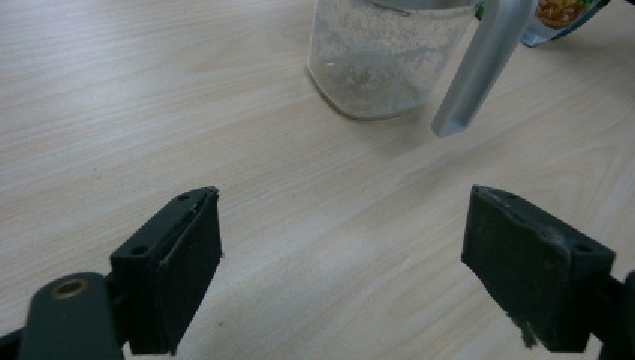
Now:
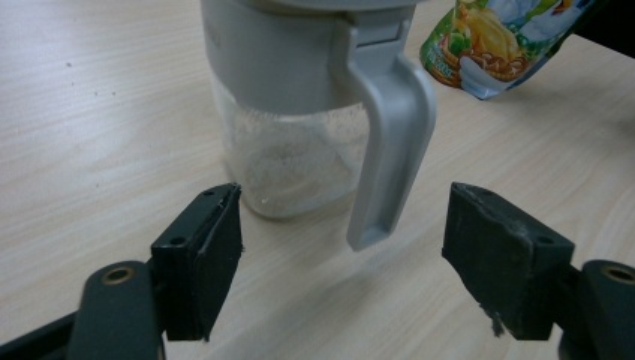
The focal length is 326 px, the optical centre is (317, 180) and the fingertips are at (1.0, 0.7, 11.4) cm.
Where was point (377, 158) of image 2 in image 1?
[489, 37]
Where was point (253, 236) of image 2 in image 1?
[340, 131]
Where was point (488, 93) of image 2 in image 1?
[536, 41]
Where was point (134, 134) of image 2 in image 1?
[225, 45]
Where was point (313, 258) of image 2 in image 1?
[393, 151]
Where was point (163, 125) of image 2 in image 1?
[250, 41]
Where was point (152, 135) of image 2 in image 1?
[241, 48]
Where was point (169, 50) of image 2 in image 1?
out of view
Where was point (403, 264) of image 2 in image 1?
[467, 164]
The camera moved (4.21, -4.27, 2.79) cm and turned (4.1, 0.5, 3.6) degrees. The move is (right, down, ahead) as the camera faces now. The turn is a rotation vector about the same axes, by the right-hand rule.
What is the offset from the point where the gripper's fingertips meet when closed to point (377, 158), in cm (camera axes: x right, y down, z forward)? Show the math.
Same point in image 1: (489, 37)
Lens distortion: small
Without the rotation = (489, 37) rotated by (-4.1, -0.5, -3.6) degrees = (472, 55)
Shift in y = 55 − 158 = -103 px
Pixels from centre = 55 − 180 = -125 px
Depth = (focal length × move down − pixels from centre × move ahead) / shift = (326 × (-4.27) − (-125) × 2.79) / (-103) = (-1392.02 − (-348.75)) / (-103) = -1043.27 / (-103) = 10.1 cm
Right of the camera = (x − centre x) × depth / focal length = (377 − 317) × 10.1 / 326 = 1.9 cm
Down from the camera = (y − centre y) × depth / focal length = (158 − 180) × 10.1 / 326 = -0.7 cm
Offset = (right, down, depth) − fingertips = (1.9, -0.7, 10.1) − (1.0, 0.7, 11.4) = (0.9, -1.4, -1.3) cm
Would the fingertips close on that exact spot? maybe
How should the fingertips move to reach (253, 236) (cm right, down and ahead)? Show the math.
Same point in image 1: (340, 131)
Lens distortion: small
Without the rotation = (340, 131) rotated by (-4.1, -0.5, -3.6) degrees = (335, 153)
Shift in y = 153 − 236 = -83 px
Pixels from centre = 153 − 180 = -27 px
Depth = (focal length × move down − pixels from centre × move ahead) / shift = (326 × (-4.27) − (-27) × 2.79) / (-83) = (-1392.02 − (-75.33)) / (-83) = -1316.69 / (-83) = 15.9 cm
Right of the camera = (x − centre x) × depth / focal length = (253 − 317) × 15.9 / 326 = -3.1 cm
Down from the camera = (y − centre y) × depth / focal length = (236 − 180) × 15.9 / 326 = 2.7 cm
Offset = (right, down, depth) − fingertips = (-3.1, 2.7, 15.9) − (1.0, 0.7, 11.4) = (-4.1, 2.0, 4.5) cm
Would the fingertips close on that exact spot? no
